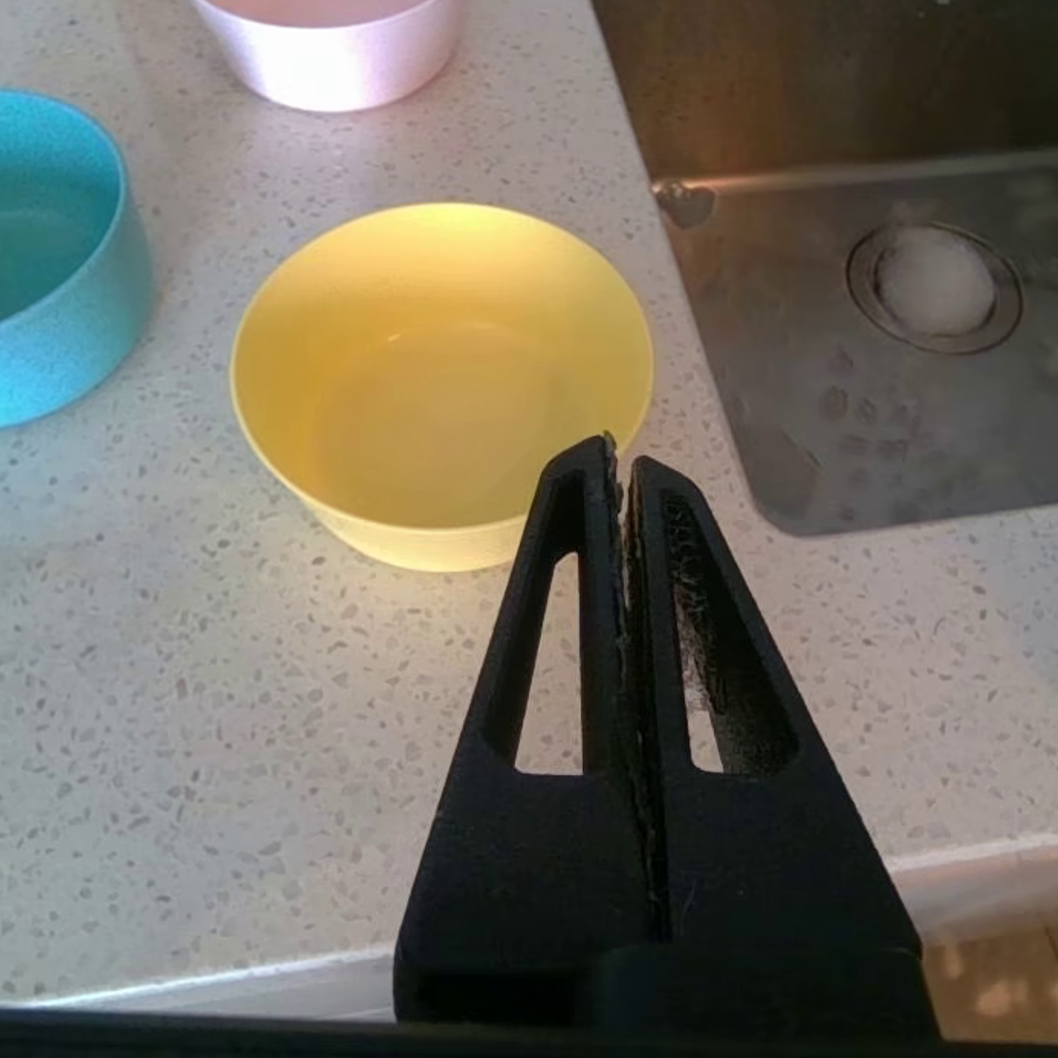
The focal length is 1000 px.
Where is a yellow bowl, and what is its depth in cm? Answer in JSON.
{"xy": [444, 378], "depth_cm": 33.3}
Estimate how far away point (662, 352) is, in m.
0.339
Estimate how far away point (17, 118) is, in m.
0.341
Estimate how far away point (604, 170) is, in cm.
38.6
